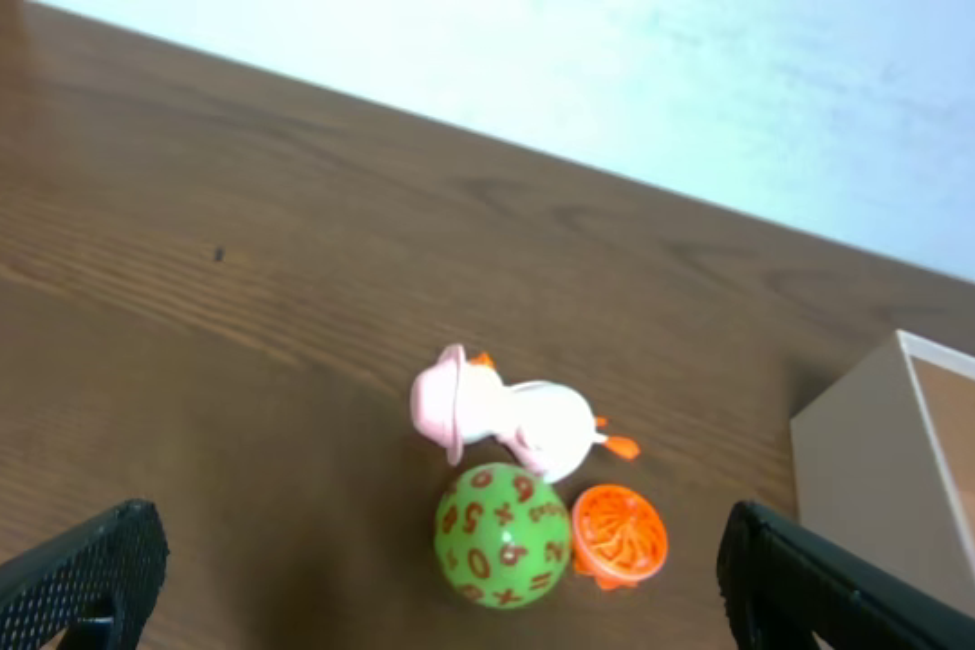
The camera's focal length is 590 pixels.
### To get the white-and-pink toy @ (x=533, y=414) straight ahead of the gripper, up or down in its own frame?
You'd move down.

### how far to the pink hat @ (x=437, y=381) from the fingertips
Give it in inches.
That's about 9.3 inches.

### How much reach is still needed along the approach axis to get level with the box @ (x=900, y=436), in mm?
186 millimetres in the pointing direction.

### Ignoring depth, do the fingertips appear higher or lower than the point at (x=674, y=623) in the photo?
The fingertips are higher in the photo.

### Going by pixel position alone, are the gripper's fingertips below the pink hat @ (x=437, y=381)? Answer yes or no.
Yes.

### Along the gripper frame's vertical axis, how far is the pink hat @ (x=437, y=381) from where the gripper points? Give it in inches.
It's 4.0 inches down in the gripper's frame.

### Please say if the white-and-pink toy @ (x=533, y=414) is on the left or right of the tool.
I'd say right.

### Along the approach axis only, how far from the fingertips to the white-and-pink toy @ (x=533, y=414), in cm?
20.5 centimetres ahead.

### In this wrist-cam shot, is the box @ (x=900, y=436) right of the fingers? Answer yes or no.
Yes.

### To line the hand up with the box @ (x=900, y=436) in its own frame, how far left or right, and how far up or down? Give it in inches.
Shift 10.0 inches right and 4.7 inches down.

